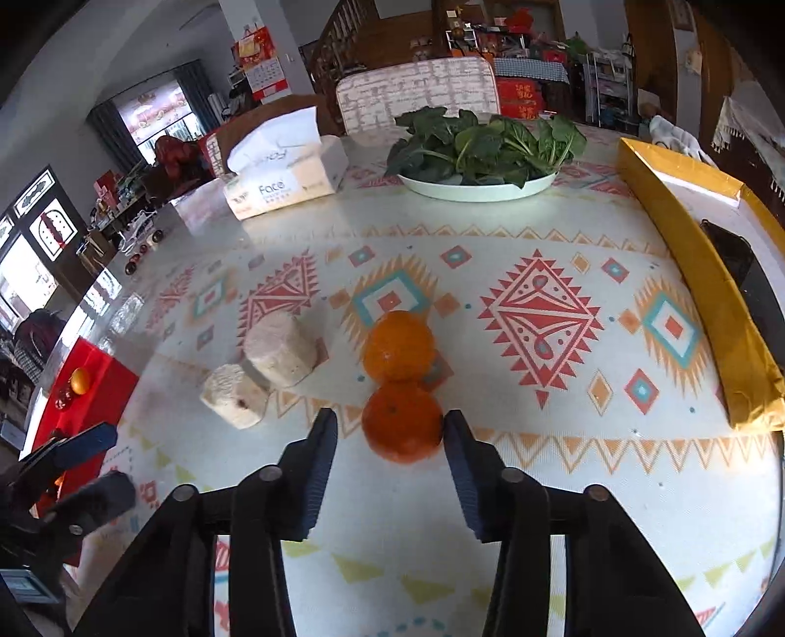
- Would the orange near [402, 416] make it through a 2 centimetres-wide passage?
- no
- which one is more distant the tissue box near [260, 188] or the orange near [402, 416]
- The farther one is the tissue box.
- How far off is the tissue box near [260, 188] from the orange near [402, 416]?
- Somewhere around 317 millimetres.
